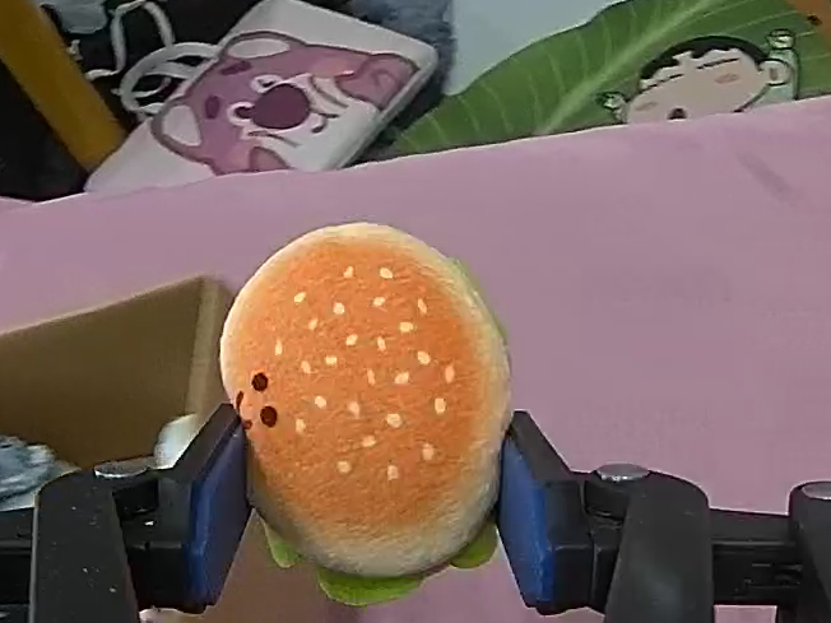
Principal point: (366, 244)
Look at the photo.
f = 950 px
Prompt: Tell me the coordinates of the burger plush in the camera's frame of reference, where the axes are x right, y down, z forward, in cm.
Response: (-0.1, 2.8, 11.9)

